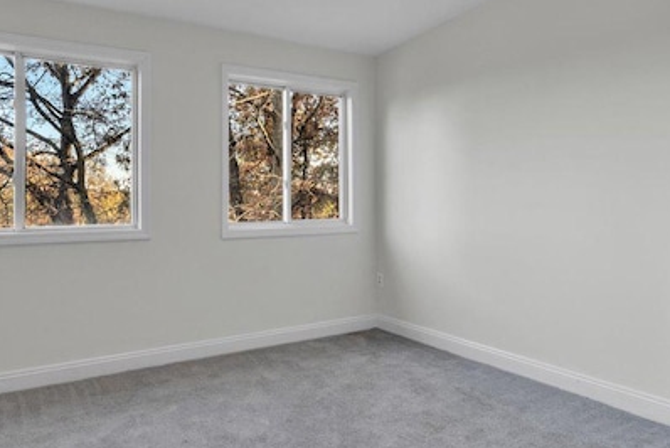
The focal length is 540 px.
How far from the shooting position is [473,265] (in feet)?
13.1

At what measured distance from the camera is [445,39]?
412 centimetres

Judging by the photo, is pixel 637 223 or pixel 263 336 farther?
pixel 263 336

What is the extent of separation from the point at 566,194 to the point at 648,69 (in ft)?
2.64

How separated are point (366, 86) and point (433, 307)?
1.93 m

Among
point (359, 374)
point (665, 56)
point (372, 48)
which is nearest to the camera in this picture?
point (665, 56)

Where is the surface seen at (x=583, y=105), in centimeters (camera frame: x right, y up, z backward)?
(144, 71, -334)

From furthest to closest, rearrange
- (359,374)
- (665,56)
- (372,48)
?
1. (372,48)
2. (359,374)
3. (665,56)

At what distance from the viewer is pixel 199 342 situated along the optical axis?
3.84m

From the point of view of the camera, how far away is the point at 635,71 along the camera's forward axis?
311 cm

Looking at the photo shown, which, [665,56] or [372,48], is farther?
[372,48]

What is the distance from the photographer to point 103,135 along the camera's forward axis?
345cm

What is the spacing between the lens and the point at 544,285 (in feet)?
11.8

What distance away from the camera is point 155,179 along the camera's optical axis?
11.7 ft

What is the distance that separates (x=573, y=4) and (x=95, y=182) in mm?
3186

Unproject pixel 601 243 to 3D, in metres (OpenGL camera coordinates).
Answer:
(1.51, -0.10, -3.31)

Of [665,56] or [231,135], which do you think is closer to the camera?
[665,56]

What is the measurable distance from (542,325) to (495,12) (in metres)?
2.10

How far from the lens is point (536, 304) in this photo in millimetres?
3641

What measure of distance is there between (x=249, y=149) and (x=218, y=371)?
1.68 metres

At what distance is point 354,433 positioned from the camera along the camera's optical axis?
2.74 meters

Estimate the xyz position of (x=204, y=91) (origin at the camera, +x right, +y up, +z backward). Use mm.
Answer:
(-947, 956, -3788)

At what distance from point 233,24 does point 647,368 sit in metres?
3.32
